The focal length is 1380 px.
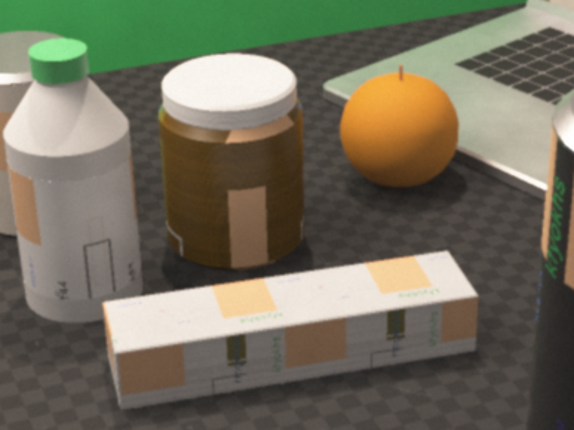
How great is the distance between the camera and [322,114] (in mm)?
1002

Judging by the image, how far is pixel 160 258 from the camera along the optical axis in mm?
831

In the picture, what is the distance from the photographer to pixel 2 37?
2.786 feet

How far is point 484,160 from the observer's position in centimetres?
91.2

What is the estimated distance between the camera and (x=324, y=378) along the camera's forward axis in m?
0.72

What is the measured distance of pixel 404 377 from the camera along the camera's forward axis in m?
0.72

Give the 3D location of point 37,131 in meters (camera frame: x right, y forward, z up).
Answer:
(-0.130, 0.725, 0.044)

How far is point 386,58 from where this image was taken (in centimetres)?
109.0

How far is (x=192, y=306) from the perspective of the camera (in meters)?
0.72

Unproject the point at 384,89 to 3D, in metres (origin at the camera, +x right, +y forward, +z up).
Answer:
(0.062, 0.872, 0.079)

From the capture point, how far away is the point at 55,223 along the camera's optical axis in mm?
742
